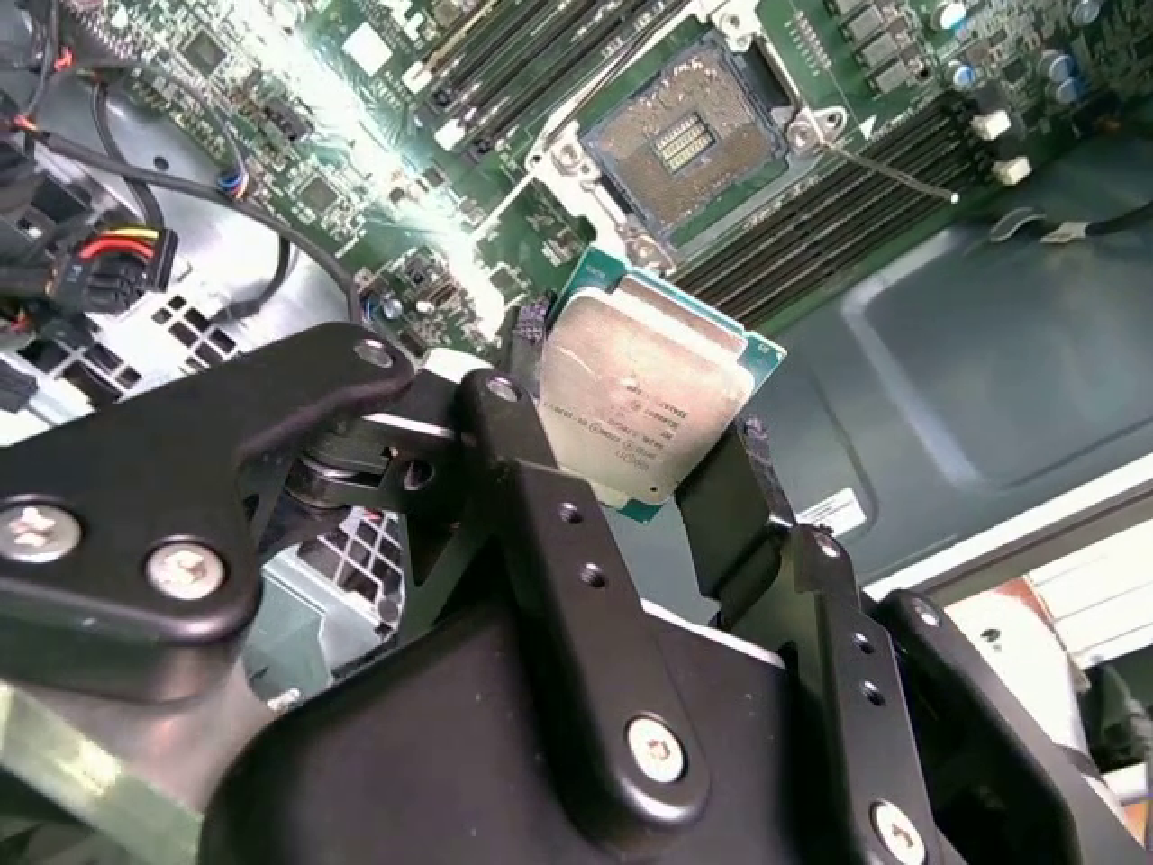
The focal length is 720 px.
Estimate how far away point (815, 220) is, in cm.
27.7
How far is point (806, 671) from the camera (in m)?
0.092
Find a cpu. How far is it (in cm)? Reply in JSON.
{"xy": [663, 382], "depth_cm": 14.6}
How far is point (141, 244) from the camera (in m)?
0.249
